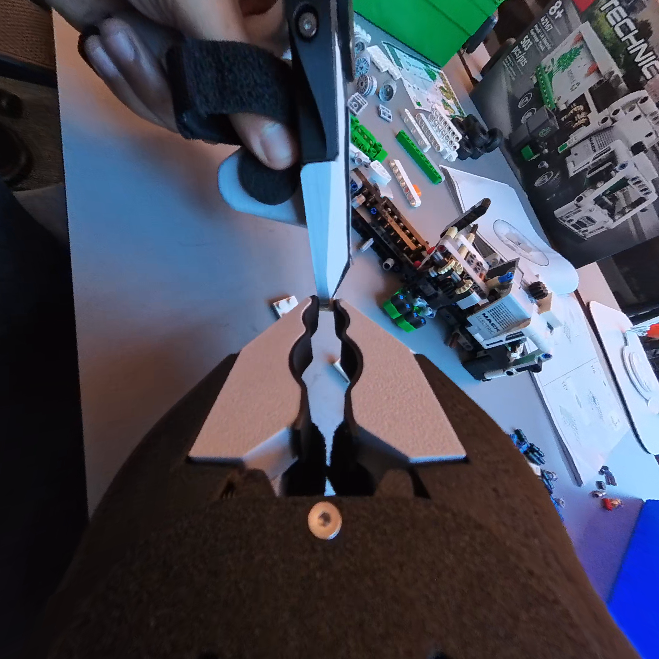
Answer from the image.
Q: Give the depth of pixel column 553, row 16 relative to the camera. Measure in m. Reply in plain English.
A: I'd estimate 0.384 m.
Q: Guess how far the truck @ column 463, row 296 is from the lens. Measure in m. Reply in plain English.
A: 0.201 m or so.
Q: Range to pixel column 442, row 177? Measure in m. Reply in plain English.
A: The camera is 0.322 m from pixel column 442, row 177.
